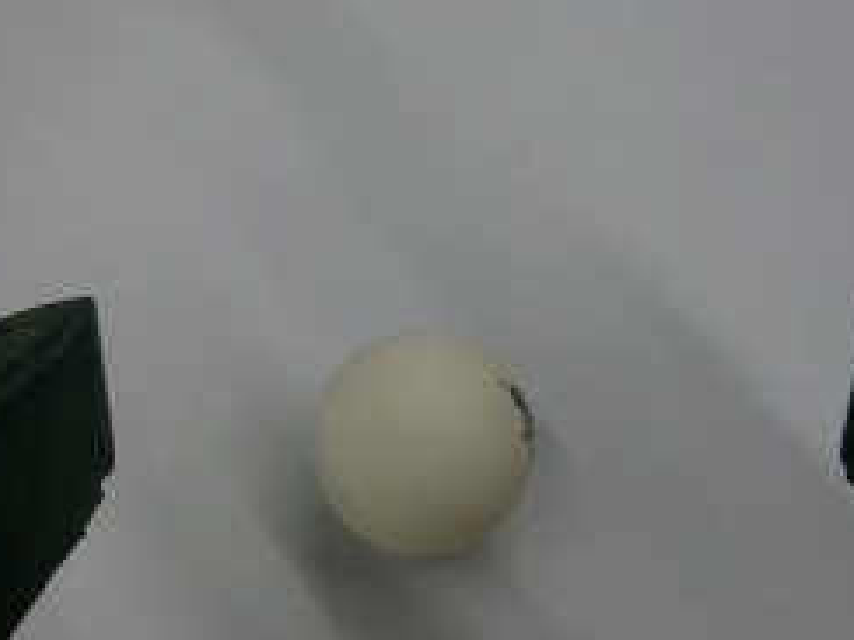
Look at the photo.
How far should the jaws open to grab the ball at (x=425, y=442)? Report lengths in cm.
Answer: Approximately 3.7 cm.
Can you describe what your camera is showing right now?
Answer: A small off-white ball with a dark mark on it rests on a plain pale surface, with dark gripper fingers at the left and right edges.
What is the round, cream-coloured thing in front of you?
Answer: It is a plain ball that looks like a table tennis ball.
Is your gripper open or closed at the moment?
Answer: Open
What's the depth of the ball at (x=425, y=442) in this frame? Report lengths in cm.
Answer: Approximately 12.1 cm.
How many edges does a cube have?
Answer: A cube has twelve edges.
